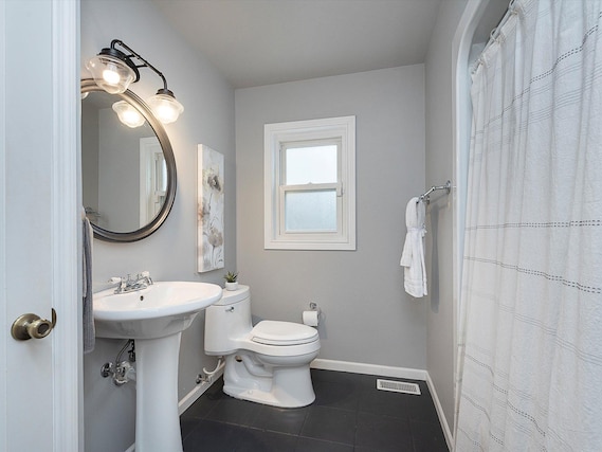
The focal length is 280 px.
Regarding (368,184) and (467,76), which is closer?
(467,76)

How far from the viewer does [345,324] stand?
2.31 meters

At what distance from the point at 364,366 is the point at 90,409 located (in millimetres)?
1844

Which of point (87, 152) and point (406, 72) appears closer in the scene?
point (87, 152)

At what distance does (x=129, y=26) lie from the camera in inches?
54.2

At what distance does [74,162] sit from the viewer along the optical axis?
28.2 inches

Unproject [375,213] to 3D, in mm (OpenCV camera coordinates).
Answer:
(592, -101, 2276)

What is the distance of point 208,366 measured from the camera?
79.3 inches

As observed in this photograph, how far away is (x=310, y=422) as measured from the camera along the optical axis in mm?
1662

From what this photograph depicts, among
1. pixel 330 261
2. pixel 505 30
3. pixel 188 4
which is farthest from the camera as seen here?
pixel 330 261

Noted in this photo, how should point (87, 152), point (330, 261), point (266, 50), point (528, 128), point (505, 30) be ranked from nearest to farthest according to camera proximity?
point (528, 128)
point (505, 30)
point (87, 152)
point (266, 50)
point (330, 261)

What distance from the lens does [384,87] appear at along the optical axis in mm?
2266

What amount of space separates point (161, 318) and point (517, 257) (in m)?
1.22

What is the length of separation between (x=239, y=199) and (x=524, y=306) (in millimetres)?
2121

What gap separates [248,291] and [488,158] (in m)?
1.65

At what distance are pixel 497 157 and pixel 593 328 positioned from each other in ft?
2.13

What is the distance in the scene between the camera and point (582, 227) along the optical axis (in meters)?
0.60

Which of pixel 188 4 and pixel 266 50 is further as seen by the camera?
pixel 266 50

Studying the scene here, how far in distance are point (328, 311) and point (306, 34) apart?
6.76 ft

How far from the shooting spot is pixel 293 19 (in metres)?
1.70

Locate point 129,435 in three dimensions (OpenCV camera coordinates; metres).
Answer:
(-0.87, 1.06, 1.35)

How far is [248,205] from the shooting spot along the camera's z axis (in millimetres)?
2481

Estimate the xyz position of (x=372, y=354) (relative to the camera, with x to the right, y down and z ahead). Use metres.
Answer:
(0.57, 1.04, 2.27)
